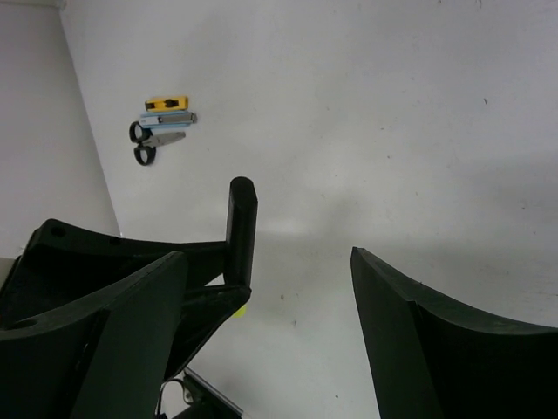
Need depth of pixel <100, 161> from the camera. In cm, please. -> 70.5 cm
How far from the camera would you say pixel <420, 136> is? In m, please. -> 0.194 m
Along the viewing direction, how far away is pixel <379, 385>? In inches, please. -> 4.3 in
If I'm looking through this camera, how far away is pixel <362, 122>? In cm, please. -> 22.0 cm
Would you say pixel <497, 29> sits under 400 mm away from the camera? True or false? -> True
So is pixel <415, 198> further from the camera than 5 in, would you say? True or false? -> True
